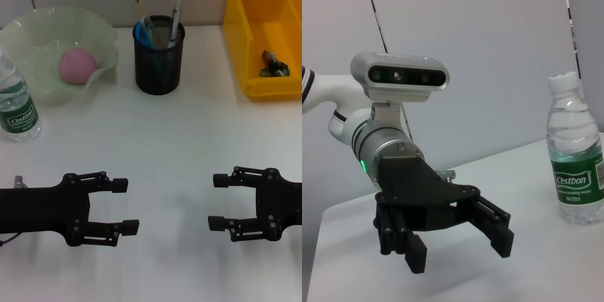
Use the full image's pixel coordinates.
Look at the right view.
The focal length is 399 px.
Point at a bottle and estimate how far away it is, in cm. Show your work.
Location: (576, 148)
Endpoints: (560, 74), (590, 223)
Size in pixels = sqrt((590 - 560)^2 + (223 - 74)^2) = 152 px
Actual size ≈ 17.6 cm
Depth = focal length * actual size / size in pixels = 399 * 17.6 / 152 = 46.2 cm
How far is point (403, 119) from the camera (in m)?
0.850
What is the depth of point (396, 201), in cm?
30.5
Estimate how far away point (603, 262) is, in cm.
39.5
